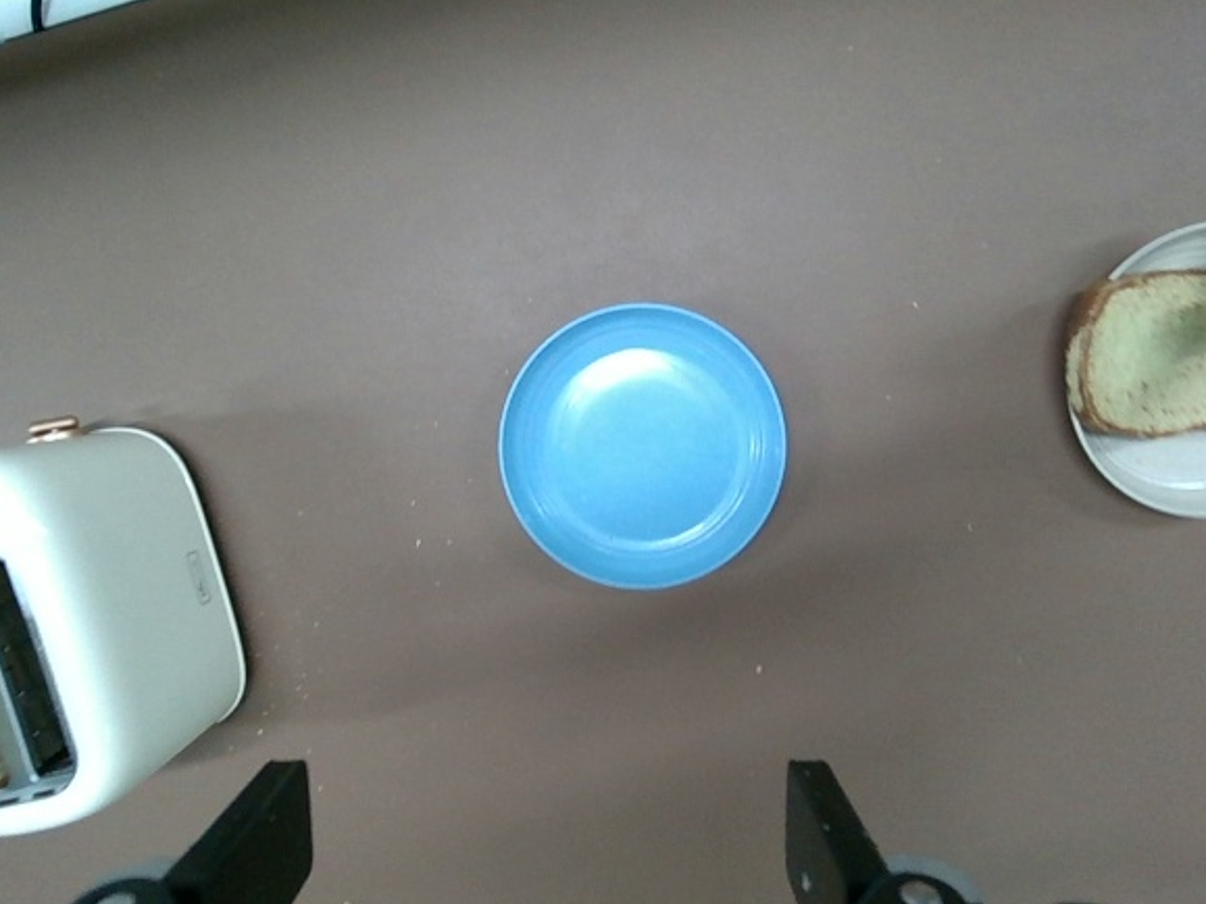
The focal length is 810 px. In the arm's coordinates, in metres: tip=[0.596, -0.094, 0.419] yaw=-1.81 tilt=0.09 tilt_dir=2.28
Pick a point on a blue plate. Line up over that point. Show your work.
Blue plate: at (644, 421)
Where the gripper would land: (619, 463)
Offset right in the picture ≈ 0.019 m
Offset up in the picture ≈ 0.029 m
Picture right, in the arm's axes = (cos(yaw), sin(yaw)) = (cos(-1.81), sin(-1.81)) = (-0.237, -0.972)
Picture up, in the arm's axes = (-sin(yaw), cos(yaw)) = (0.972, -0.237)
Move = offset right × picture right + offset up × picture up = 0.019 × (-0.237, -0.972) + 0.029 × (0.972, -0.237) = (0.024, -0.025) m
Target = tip + move = (0.596, -0.094) + (0.024, -0.025) = (0.620, -0.119) m
Distance to move = √(0.024² + (-0.025)²) = 0.035 m
Lined up already (within 0.02 m)? 0.035 ≥ 0.02, so no
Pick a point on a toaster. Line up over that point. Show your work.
Toaster: at (76, 565)
Where the gripper would land: (619, 463)
Offset right in the picture ≈ -0.306 m
Offset up in the picture ≈ -0.031 m
Picture right, in the arm's axes = (cos(yaw), sin(yaw)) = (cos(-1.81), sin(-1.81)) = (-0.237, -0.972)
Picture up, in the arm's axes = (-sin(yaw), cos(yaw)) = (0.972, -0.237)
Move = offset right × picture right + offset up × picture up = -0.306 × (-0.237, -0.972) + (-0.031) × (0.972, -0.237) = (0.042, 0.305) m
Target = tip + move = (0.596, -0.094) + (0.042, 0.305) = (0.638, 0.211) m
Distance to move = √(0.042² + 0.305²) = 0.308 m
Lined up already (within 0.02 m)? 0.308 ≥ 0.02, so no
